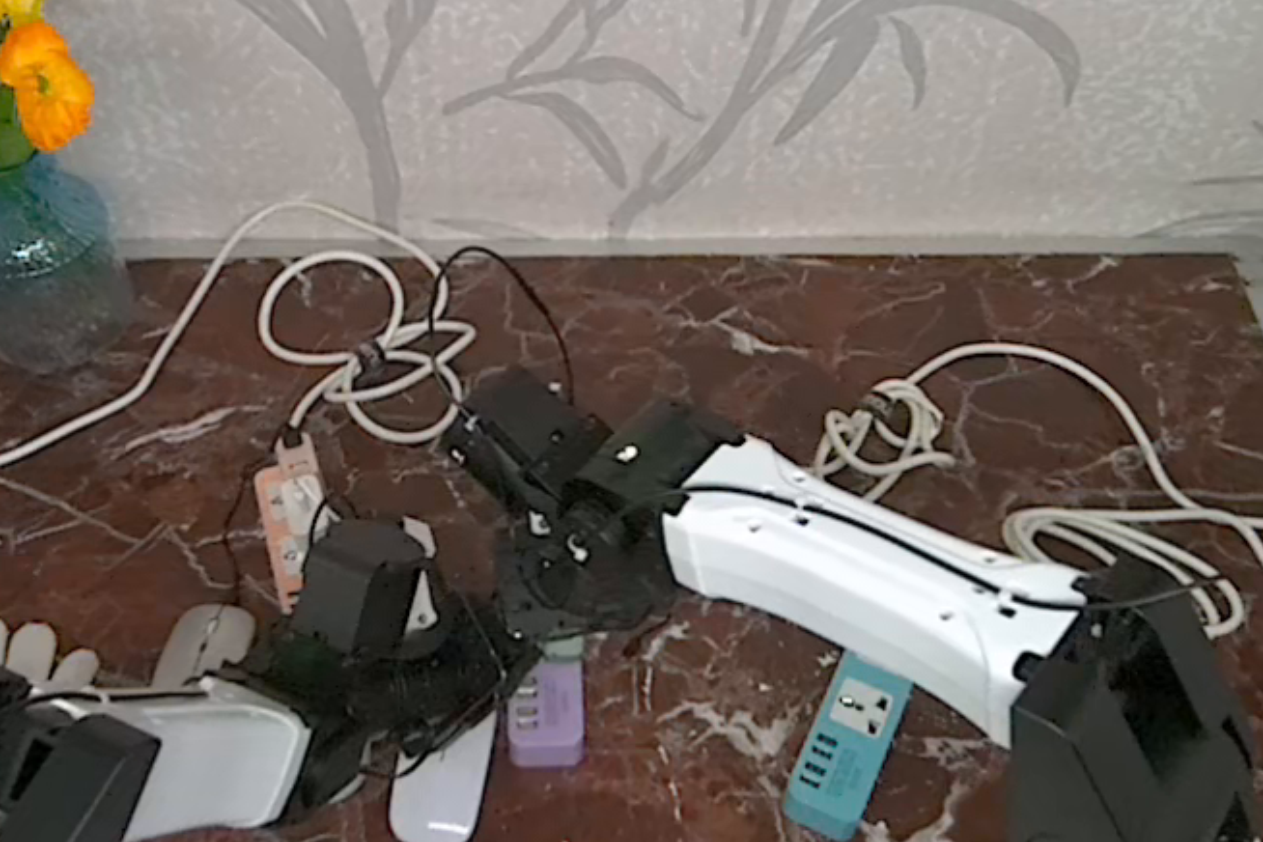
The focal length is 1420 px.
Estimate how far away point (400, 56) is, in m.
1.125
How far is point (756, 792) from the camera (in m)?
0.922
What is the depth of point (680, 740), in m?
0.946
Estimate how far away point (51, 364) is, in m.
1.147
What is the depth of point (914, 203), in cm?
124.8
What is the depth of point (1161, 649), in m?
0.540
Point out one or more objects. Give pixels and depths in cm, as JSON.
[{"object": "teal power strip", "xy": [833, 788], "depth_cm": 89.5}, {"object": "orange yellow artificial flowers", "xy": [0, 85], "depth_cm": 80.9}, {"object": "blue glass vase", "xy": [47, 286], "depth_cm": 108.5}]
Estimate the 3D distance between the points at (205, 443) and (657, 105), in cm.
45.3
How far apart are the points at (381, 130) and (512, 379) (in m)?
0.516
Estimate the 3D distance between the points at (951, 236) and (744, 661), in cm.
48.5
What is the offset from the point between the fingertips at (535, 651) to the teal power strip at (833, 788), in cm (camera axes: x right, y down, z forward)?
18.8, 7.7, -5.0
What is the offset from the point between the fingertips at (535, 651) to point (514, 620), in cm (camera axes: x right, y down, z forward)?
-1.0, -4.4, -13.5
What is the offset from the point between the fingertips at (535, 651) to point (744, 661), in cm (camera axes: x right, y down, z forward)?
14.4, 1.5, 4.3
